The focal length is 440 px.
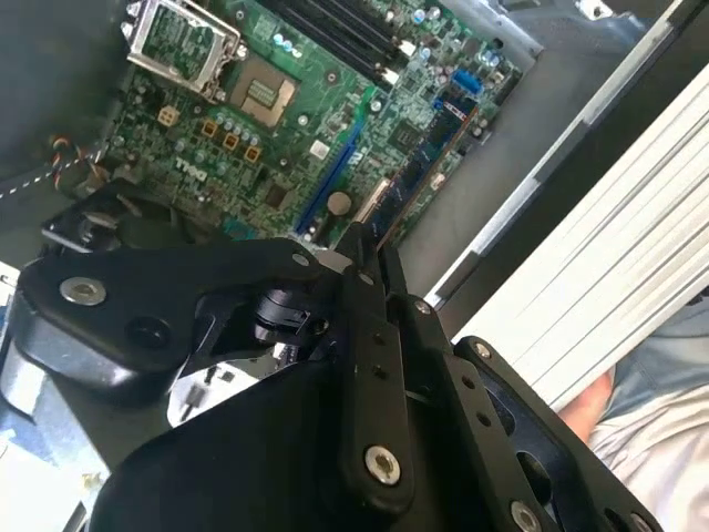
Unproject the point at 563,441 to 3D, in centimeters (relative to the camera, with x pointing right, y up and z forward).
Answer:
(4.4, -3.7, 9.0)

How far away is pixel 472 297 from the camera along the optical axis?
0.233 meters

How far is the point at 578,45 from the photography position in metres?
0.257

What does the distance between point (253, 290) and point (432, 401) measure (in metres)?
0.045

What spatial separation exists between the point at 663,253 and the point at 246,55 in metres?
0.408

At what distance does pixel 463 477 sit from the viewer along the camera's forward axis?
0.070 meters

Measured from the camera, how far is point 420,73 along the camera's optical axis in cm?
32.5

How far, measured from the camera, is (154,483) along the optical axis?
0.178ft

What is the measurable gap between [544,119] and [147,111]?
0.285m

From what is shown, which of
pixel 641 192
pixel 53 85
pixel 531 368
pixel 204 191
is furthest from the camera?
pixel 531 368

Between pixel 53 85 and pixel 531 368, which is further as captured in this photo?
pixel 531 368

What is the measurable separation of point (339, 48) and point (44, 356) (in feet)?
0.984

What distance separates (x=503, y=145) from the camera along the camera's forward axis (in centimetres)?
29.8

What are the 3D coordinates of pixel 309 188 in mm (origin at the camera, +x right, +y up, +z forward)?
(-37, 64, 367)

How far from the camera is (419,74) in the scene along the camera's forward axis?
1.066ft

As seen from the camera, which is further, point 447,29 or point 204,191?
point 204,191

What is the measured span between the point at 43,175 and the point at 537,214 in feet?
1.000

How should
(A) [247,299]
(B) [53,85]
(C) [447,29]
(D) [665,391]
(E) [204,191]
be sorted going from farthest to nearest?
(D) [665,391]
(E) [204,191]
(C) [447,29]
(B) [53,85]
(A) [247,299]

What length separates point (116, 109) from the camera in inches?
13.30

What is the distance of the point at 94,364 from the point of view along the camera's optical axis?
0.214ft

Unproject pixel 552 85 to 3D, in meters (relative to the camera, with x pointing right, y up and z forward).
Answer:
(0.127, 0.114, 0.277)

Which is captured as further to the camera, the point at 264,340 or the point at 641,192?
the point at 641,192

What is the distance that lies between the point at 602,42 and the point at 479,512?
24.7cm
